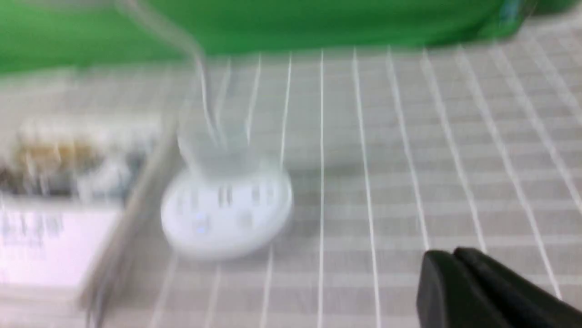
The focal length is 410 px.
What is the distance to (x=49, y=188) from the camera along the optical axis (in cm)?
44.7

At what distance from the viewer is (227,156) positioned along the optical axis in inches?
15.93

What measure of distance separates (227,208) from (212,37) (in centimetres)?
35.6

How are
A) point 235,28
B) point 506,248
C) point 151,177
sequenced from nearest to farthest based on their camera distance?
point 506,248, point 151,177, point 235,28

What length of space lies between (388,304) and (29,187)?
39.5cm

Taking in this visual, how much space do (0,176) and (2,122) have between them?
0.675 ft

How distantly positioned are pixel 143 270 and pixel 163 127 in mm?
181

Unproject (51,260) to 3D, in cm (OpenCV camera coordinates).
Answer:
(-22.8, 8.2, 38.1)

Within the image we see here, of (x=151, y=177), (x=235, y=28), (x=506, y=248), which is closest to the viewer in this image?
(x=506, y=248)

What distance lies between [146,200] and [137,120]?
0.114m

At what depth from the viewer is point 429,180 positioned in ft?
1.444

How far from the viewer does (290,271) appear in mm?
388

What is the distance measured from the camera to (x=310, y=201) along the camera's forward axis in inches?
17.37

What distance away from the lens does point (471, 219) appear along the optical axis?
0.401 meters

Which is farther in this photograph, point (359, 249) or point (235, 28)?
point (235, 28)

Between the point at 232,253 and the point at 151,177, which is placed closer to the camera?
the point at 232,253

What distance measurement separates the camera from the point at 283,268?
391mm

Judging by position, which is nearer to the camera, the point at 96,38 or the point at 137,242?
the point at 137,242

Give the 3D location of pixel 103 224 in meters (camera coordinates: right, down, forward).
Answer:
(-0.191, 0.052, 0.405)

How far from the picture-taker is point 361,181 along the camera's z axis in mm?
451

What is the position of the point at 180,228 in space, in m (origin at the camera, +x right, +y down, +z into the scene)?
(-0.115, 0.055, 0.400)

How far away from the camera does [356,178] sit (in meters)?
0.455

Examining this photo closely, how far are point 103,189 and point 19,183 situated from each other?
10.3cm
